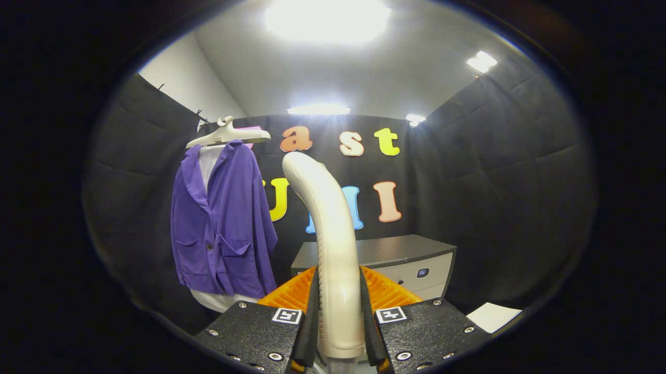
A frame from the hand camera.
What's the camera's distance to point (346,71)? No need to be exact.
Approx. 191 cm
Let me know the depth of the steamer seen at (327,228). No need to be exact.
Approx. 13 cm
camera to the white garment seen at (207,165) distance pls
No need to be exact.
Approx. 46 cm
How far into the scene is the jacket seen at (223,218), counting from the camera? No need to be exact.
Approx. 42 cm
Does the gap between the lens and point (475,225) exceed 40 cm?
Yes
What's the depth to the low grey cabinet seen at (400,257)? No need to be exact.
Approx. 47 cm
